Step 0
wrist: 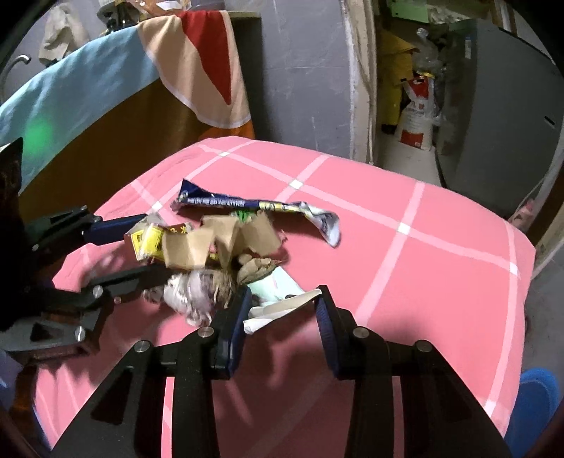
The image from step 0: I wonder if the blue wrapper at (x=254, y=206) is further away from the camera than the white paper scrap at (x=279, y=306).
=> Yes
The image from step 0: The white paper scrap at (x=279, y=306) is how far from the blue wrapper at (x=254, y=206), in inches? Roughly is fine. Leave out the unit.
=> 3
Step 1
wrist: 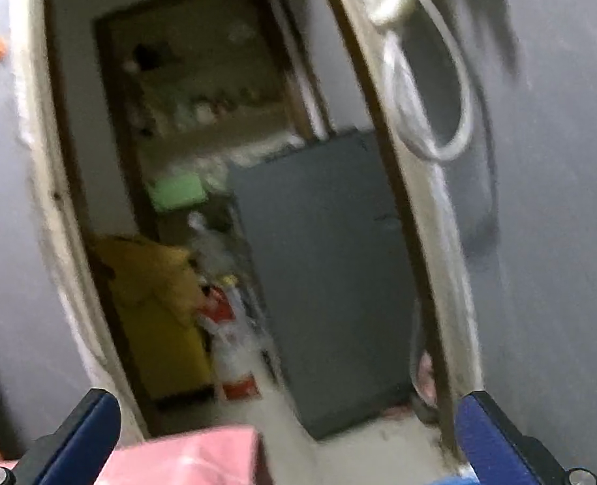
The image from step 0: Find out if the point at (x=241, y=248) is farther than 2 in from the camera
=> Yes
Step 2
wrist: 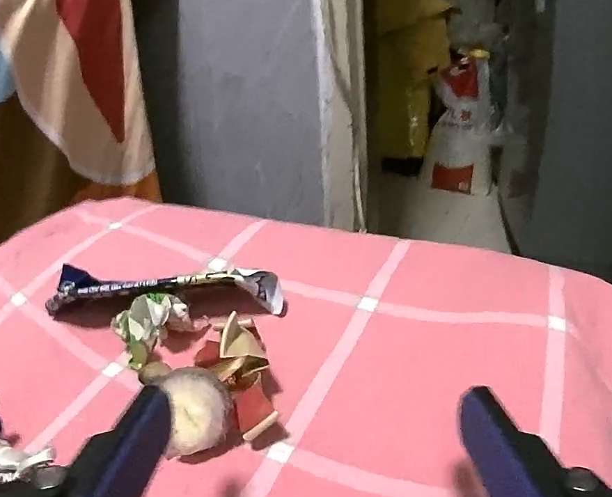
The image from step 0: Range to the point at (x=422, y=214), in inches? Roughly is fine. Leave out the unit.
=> 6
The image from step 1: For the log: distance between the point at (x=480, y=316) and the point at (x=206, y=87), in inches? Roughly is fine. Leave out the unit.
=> 68
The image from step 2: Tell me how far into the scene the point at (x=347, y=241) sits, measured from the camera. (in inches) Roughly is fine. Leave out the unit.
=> 12
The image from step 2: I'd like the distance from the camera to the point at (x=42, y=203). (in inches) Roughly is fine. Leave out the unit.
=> 16
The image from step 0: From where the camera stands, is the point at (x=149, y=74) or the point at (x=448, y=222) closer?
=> point at (x=448, y=222)
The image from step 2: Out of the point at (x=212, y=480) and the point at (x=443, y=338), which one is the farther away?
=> point at (x=443, y=338)
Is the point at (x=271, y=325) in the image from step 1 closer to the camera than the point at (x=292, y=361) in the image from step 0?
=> No
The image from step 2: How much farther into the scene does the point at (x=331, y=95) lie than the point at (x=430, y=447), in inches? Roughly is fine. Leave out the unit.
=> 16
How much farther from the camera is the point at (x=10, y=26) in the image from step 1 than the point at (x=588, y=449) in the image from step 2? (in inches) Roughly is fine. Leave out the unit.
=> 19
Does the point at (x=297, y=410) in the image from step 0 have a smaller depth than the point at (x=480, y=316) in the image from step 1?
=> Yes
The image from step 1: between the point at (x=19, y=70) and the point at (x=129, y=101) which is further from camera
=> point at (x=129, y=101)
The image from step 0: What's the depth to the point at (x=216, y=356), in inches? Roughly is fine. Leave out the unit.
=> 3
